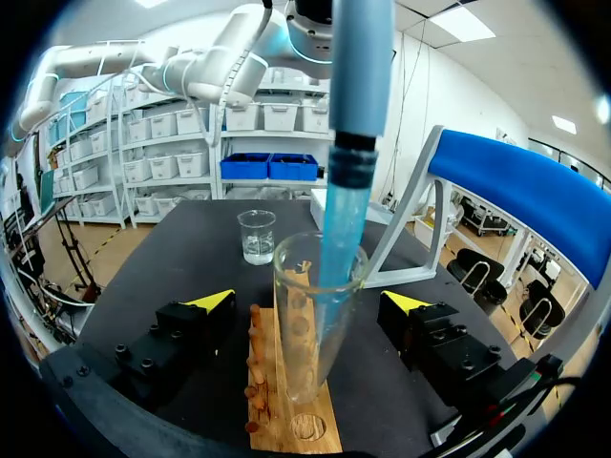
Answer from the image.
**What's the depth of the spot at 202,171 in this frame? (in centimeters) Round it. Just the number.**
168

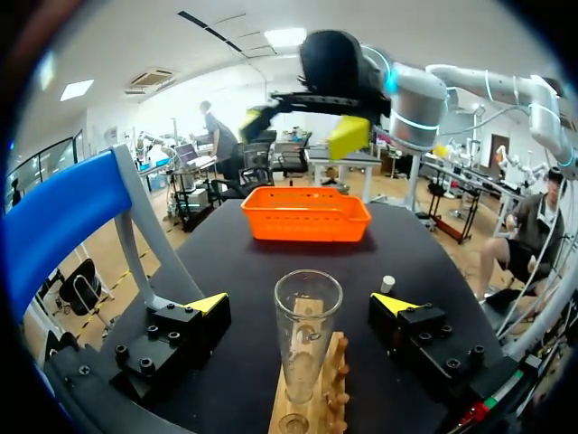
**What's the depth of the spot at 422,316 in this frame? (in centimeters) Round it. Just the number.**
6

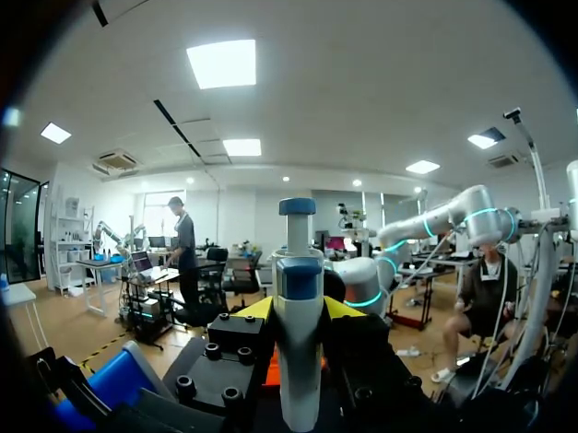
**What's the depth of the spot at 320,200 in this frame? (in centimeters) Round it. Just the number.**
561

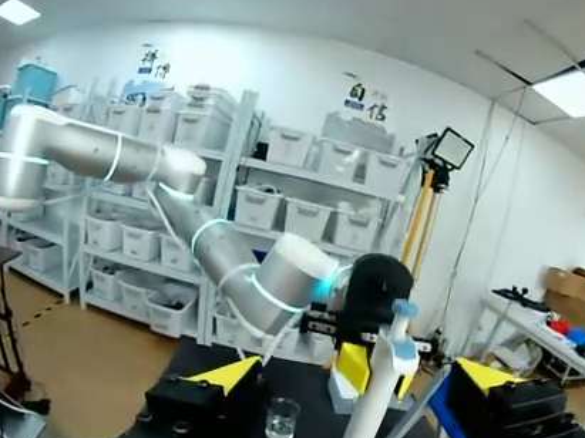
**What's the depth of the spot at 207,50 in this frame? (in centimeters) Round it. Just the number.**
234

